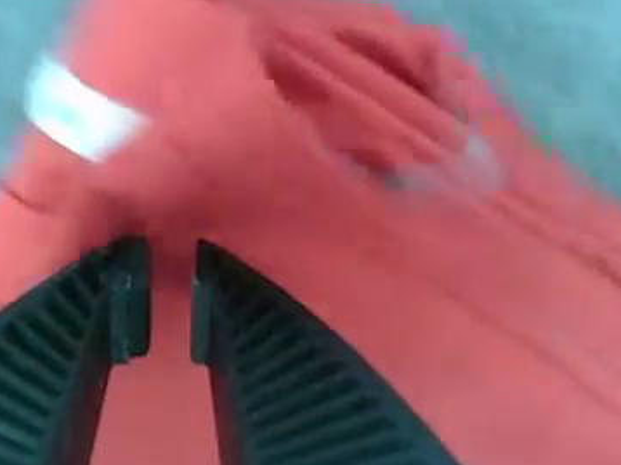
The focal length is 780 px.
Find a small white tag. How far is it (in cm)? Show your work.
Pixel: (73, 113)
Opposite edges: (29, 83), (122, 143)
Apparent span = √((122 − 29)² + (143 − 83)²) = 111 px
Physical span ≈ 1.9 cm
Depth = focal length × physical span ÷ apparent span = 780 × 1.9 ÷ 111 = 13.4 cm
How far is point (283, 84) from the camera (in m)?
0.13
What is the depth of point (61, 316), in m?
0.11
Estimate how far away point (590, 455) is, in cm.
15.5
